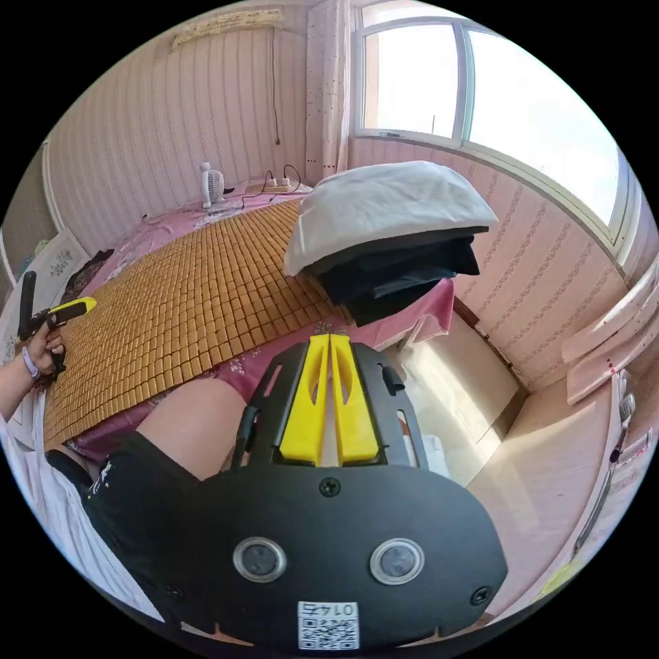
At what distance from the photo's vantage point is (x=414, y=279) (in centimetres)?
29.3

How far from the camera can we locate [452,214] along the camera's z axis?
0.21 m

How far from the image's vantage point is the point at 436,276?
11.81 inches
